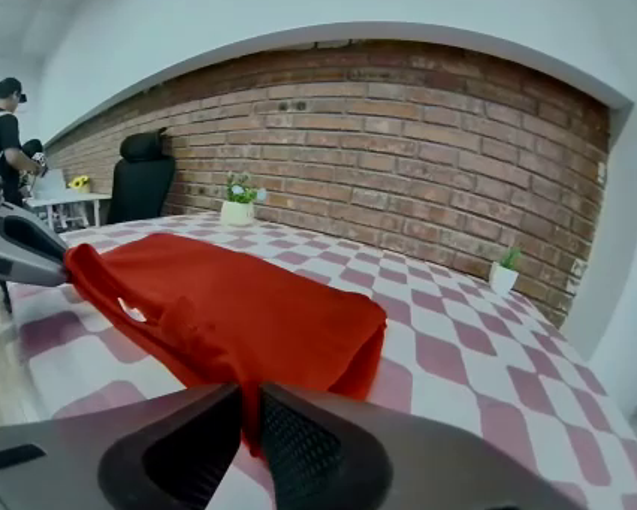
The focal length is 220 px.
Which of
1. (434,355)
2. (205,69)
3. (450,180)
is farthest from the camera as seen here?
(205,69)

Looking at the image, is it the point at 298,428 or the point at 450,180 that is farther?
the point at 450,180

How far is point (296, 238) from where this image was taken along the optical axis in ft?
2.227

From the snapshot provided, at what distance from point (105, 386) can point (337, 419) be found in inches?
6.46

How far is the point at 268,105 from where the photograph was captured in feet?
2.555

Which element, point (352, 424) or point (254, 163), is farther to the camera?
point (254, 163)

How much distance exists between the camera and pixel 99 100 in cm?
89.4

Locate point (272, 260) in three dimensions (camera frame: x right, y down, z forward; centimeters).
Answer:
(-9.1, 1.2, 44.9)

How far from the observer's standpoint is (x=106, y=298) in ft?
0.532

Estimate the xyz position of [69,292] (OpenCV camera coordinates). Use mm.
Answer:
(-306, 43, 170)

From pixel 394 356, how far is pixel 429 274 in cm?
41.9

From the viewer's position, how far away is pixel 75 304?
156mm

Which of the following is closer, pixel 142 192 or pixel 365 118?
pixel 365 118

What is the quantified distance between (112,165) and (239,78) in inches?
47.58

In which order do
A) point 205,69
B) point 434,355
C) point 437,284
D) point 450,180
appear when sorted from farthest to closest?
point 205,69, point 450,180, point 437,284, point 434,355

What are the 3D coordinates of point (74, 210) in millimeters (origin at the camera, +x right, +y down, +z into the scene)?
(-1679, -375, 988)

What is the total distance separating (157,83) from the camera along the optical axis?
32.78 inches

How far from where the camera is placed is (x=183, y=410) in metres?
0.061

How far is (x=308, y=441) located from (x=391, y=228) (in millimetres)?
742

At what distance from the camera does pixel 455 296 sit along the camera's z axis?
1.552ft

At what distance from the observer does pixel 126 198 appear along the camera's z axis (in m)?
0.893

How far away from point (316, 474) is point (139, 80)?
1491 millimetres

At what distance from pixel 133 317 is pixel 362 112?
2.691 ft
